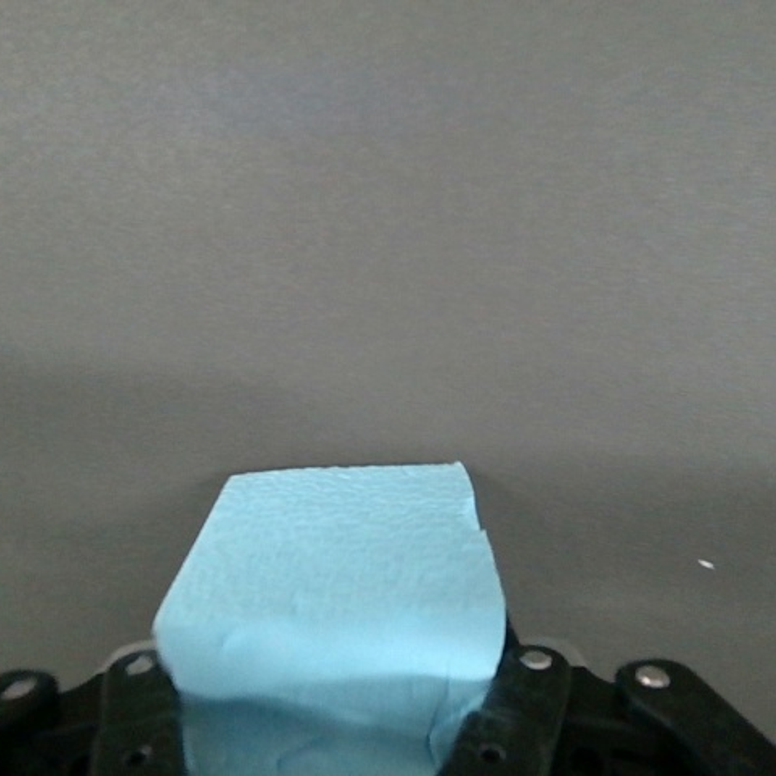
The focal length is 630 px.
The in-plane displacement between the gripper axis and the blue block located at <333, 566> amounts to 0.2 cm to the left and 3.0 cm up.
